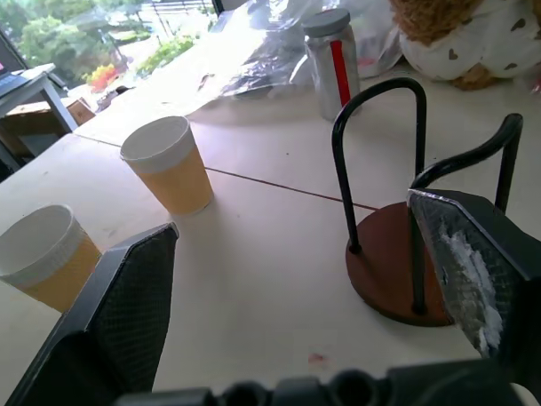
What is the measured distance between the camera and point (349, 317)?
24.3 centimetres

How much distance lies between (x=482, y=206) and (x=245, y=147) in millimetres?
366

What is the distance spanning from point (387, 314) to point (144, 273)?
19.4cm

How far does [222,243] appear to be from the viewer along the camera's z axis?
32.4 cm

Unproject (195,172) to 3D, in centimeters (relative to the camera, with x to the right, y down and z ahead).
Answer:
(-7.4, -3.0, 34.6)

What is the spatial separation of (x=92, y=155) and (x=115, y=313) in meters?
0.539

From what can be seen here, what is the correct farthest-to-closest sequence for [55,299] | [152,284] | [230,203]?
[230,203] > [55,299] > [152,284]

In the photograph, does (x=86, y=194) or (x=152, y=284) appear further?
(x=86, y=194)

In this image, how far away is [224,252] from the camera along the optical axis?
31.5cm

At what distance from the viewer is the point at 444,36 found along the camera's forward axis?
1.160ft

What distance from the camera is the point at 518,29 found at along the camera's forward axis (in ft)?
1.061

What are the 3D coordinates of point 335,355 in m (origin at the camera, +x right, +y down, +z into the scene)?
(0.042, 0.098, 0.226)

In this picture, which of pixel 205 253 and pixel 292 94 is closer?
pixel 205 253

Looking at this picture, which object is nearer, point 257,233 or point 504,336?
point 504,336

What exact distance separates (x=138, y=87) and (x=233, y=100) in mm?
280

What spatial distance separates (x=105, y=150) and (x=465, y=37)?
0.497 metres

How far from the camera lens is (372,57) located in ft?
1.531

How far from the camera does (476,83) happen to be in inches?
15.03

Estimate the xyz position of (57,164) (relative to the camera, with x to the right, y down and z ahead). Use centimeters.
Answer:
(-33.9, -6.1, 54.4)

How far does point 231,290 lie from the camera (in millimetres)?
281

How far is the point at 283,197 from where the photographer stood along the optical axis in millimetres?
351

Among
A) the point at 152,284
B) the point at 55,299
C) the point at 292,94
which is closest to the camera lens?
the point at 152,284

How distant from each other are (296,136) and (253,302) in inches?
8.76
